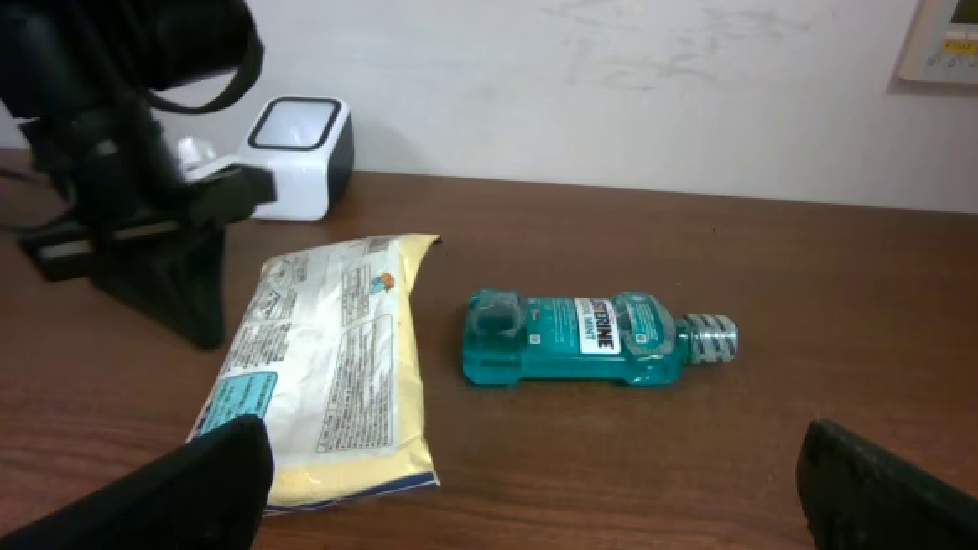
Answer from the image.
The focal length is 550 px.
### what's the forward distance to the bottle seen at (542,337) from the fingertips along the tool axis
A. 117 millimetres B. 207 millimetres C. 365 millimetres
B

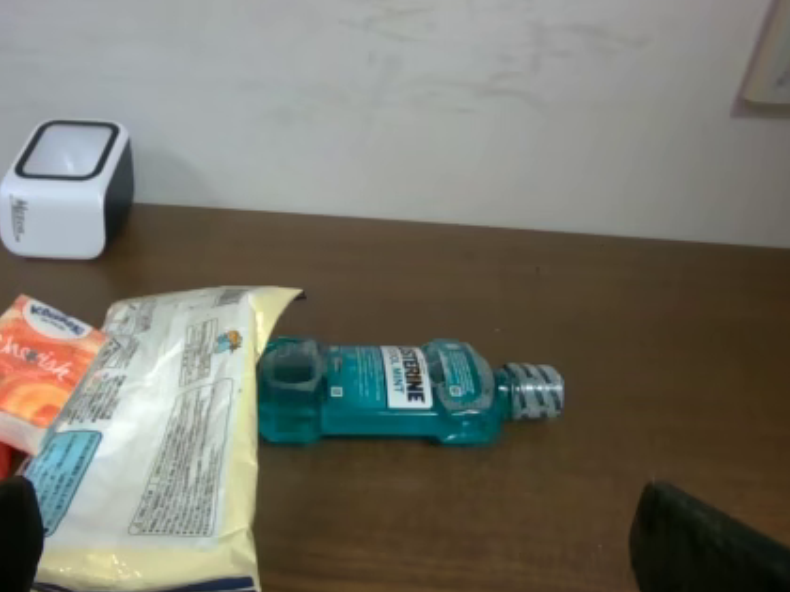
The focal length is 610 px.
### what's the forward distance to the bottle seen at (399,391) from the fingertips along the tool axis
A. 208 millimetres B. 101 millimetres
A

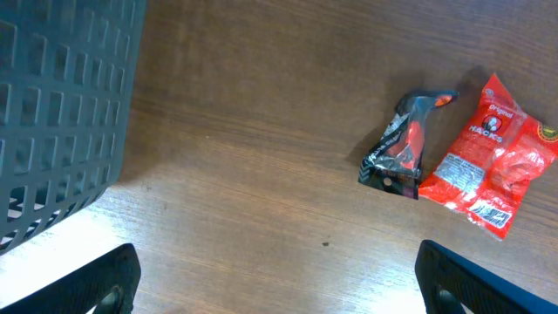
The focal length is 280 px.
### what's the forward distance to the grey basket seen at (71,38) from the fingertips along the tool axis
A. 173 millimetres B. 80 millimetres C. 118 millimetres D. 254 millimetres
A

